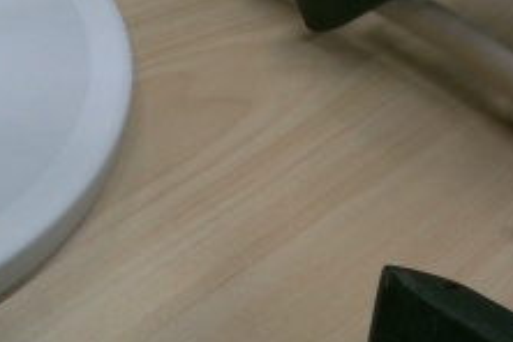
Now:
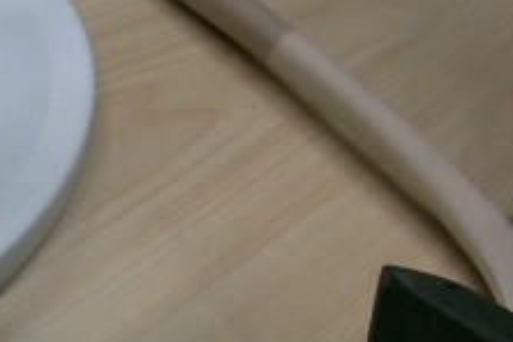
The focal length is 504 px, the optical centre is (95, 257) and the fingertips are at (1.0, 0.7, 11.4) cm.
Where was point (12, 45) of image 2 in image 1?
[51, 33]
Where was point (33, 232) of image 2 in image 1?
[71, 212]
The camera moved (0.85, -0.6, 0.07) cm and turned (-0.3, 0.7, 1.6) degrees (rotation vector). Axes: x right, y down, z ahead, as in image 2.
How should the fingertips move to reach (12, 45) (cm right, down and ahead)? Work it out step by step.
Same point in image 1: (51, 33)
Lens distortion: small
Corrected for the turn = (51, 33) rotated by (0.3, -0.7, -1.6) degrees = (38, 31)
Shift in x = 38 - 12 = 26 px
Pixels from centre = 38 - 95 = -57 px
Depth = (focal length * move right - pixels from centre * move ahead) / shift = (504 * 0.85 - (-57) * 0.07) / 26 = (428.4 - (-3.99)) / 26 = 432.39 / 26 = 16.6 cm
Right of the camera = (x - centre x) * depth / focal length = (12 - 95) * 16.6 / 504 = -2.7 cm
Down from the camera = (y - centre y) * depth / focal length = (45 - 257) * 16.6 / 504 = -7.0 cm
From the fingertips = (right, down, depth) - fingertips = (-2.7, -7.0, 16.6) - (1.0, 0.7, 11.4) = (-3.7, -7.7, 5.2) cm
Between the fingers? no
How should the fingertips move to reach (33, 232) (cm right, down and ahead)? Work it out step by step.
Same point in image 1: (71, 212)
Lens distortion: small
Corrected for the turn = (71, 212) rotated by (0.3, -0.7, -1.6) degrees = (64, 210)
Shift in x = 64 - 33 = 31 px
Pixels from centre = 64 - 95 = -31 px
Depth = (focal length * move right - pixels from centre * move ahead) / shift = (504 * 0.85 - (-31) * 0.07) / 31 = (428.4 - (-2.17)) / 31 = 430.57 / 31 = 13.9 cm
Right of the camera = (x - centre x) * depth / focal length = (33 - 95) * 13.9 / 504 = -1.7 cm
Down from the camera = (y - centre y) * depth / focal length = (232 - 257) * 13.9 / 504 = -0.7 cm
From the fingertips = (right, down, depth) - fingertips = (-1.7, -0.7, 13.9) - (1.0, 0.7, 11.4) = (-2.7, -1.4, 2.5) cm
Between the fingers? no
